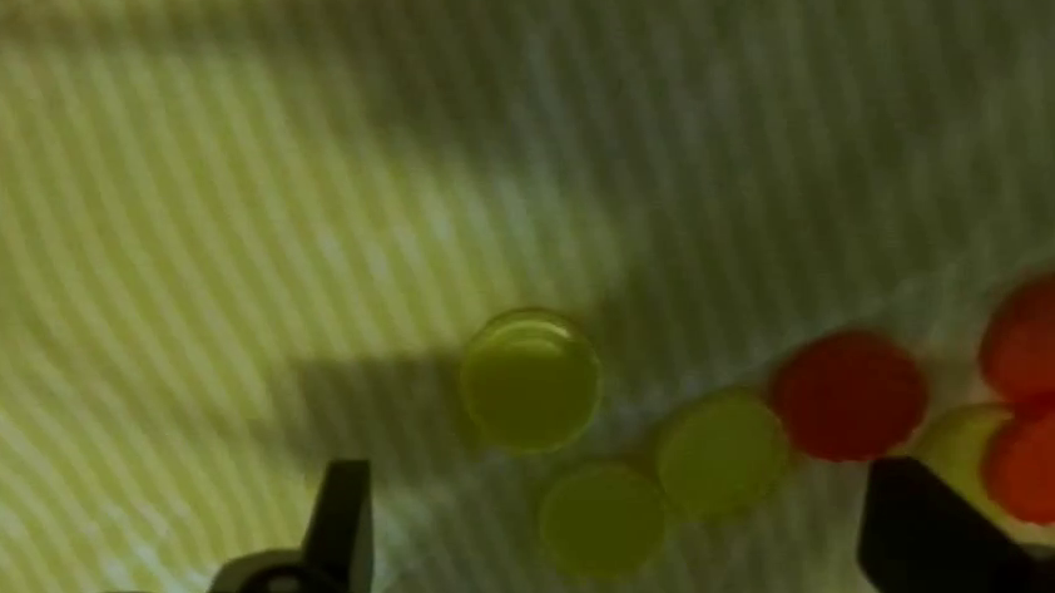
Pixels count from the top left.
The camera is separated from the yellow circle by 20.5 cm.
The camera is separated from the striped yellow sheet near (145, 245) by 20.3 cm.
The camera is separated from the red disc by 20.6 cm.
The striped yellow sheet lies at a distance from the red disc near (850, 395) of about 16.0 cm.
The span of the yellow circle from edge to edge is 3.1 cm.
